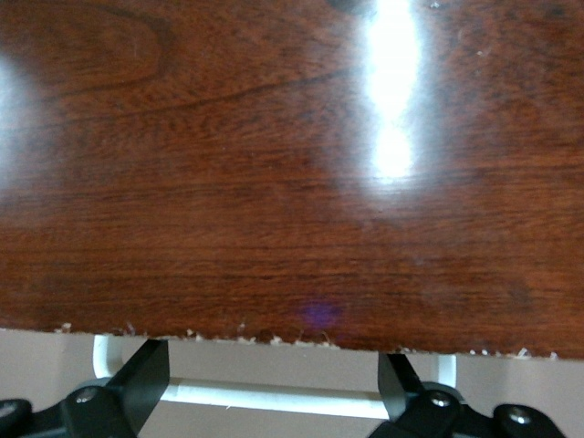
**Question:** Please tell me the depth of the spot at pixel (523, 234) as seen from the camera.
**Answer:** About 0.103 m.

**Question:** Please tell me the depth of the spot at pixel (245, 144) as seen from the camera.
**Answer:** About 0.120 m.

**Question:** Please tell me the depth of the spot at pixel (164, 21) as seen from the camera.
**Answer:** About 0.134 m.

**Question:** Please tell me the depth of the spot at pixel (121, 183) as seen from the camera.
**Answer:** About 0.123 m.

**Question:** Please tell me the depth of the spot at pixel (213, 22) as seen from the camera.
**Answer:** About 0.131 m.

